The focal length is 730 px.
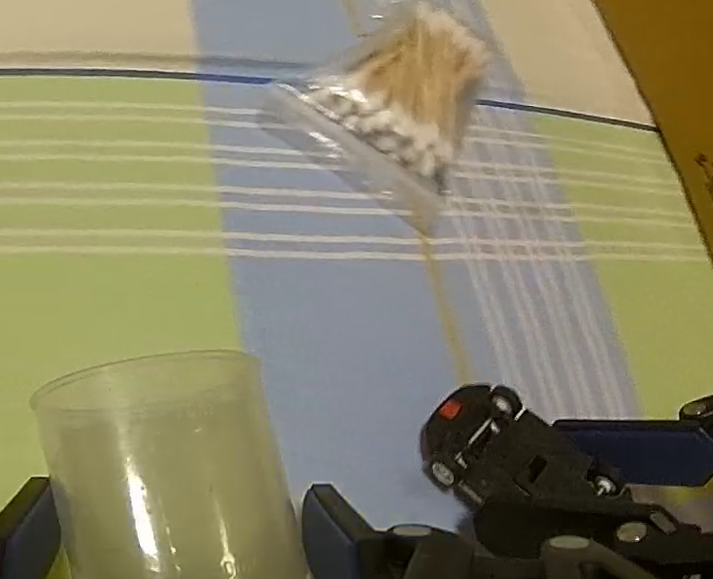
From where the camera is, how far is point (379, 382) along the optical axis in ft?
0.716

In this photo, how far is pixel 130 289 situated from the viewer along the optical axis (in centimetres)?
20.2

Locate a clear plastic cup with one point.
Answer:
(176, 530)

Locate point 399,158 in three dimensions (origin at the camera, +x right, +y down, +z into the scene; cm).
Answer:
(1.7, -4.7, 26.3)

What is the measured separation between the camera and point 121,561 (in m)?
0.130

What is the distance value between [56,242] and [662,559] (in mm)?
180

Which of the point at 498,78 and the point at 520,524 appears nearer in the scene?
the point at 520,524

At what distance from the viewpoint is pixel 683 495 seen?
24.5 centimetres

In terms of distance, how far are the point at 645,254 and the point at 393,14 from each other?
0.479 feet

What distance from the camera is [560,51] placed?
350 millimetres

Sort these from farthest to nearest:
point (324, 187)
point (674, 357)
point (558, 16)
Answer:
1. point (558, 16)
2. point (674, 357)
3. point (324, 187)

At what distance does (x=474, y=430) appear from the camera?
0.204 meters

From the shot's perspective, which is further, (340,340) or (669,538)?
(340,340)

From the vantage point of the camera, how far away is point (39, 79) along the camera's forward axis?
22.6cm

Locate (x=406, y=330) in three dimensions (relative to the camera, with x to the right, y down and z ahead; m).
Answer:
(0.016, 0.013, 0.231)

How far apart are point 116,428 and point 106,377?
0.011 meters

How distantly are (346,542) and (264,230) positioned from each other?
127mm

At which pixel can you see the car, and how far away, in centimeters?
[486, 441], 20.3 centimeters

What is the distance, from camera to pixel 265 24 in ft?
0.911

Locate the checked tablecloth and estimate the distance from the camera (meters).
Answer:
(31,286), 0.191 meters
